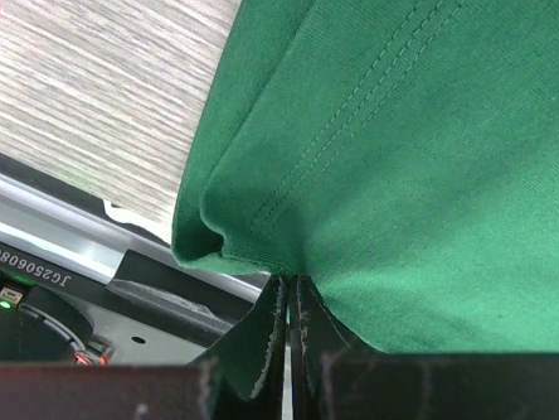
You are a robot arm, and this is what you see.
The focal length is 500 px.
distance from the green t-shirt at pixel (477,133) to pixel (254,299) is roughly 12 cm
From where the picture was taken, the green t-shirt at pixel (477,133) is about 11 cm away.
In camera coordinates, pixel (79,46) has a depth of 11 cm.
The distance between the lens and pixel (520,333) is 16 cm.
The segment joining pixel (457,53) and pixel (79,46) has a length of 8 cm.
The depth of pixel (127,187) is 15 cm.
